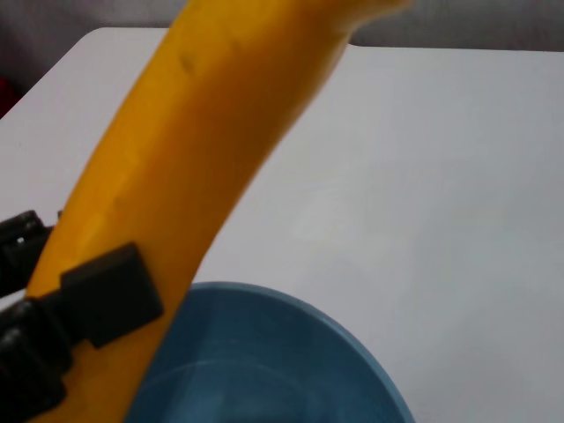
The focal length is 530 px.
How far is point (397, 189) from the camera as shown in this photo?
38.2 centimetres

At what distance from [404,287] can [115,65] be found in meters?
0.439

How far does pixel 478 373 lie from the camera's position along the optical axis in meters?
0.292

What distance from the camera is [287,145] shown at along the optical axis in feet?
1.449

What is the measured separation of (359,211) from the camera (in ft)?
1.241

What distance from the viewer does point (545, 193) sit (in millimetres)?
352

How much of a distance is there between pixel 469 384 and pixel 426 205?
4.91 inches

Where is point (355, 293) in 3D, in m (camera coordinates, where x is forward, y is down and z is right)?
(0.339, 0.051, 0.043)

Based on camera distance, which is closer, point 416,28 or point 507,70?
point 507,70

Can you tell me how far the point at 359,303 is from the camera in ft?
1.097

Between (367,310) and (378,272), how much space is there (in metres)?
0.028

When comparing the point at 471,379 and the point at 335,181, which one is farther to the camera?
the point at 335,181

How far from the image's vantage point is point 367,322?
12.79 inches

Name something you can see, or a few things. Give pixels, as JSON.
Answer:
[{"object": "banana", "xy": [212, 142]}]

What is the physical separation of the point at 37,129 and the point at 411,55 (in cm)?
37.9

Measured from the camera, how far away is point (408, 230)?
1.177ft

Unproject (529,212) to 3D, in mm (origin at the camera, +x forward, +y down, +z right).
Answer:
(345, 0, 155)

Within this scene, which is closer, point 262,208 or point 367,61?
point 262,208
